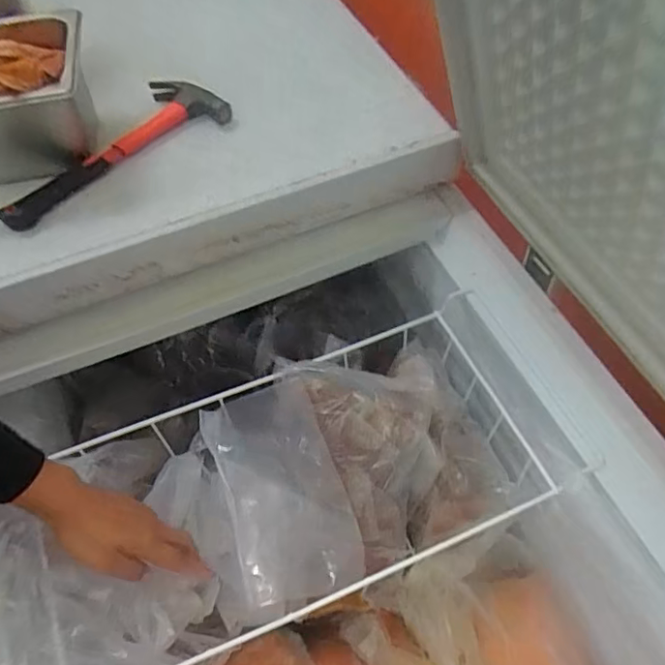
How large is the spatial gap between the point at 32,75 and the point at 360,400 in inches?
17.69

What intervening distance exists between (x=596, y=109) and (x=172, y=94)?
20.13 inches

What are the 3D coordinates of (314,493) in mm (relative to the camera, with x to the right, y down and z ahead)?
(-19, 169, 558)

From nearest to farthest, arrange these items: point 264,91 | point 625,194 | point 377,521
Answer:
point 625,194 < point 377,521 < point 264,91

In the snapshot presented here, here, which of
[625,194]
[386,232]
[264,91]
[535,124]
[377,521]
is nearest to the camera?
[625,194]

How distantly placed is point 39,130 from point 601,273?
0.58m

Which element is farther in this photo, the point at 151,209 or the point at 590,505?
the point at 151,209

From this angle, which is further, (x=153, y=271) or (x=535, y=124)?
(x=153, y=271)

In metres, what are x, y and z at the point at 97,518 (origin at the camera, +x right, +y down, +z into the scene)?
(-0.209, 0.167, 0.480)

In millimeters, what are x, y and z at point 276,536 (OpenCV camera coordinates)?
(-57, 208, 538)

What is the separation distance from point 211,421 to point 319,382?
0.425 ft

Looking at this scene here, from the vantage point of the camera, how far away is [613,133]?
342mm

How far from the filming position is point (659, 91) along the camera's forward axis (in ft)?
0.95

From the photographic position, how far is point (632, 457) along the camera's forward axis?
47.5 centimetres

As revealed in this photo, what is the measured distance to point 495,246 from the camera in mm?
624

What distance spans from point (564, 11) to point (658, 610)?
47.6cm

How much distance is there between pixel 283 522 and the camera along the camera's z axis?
0.54 meters

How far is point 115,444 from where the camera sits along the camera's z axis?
58.2cm

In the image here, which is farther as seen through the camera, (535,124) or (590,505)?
(590,505)

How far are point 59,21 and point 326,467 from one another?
549mm

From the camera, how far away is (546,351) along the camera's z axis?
0.56m

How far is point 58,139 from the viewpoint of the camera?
61.8 centimetres

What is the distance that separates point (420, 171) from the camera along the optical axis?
0.65 meters
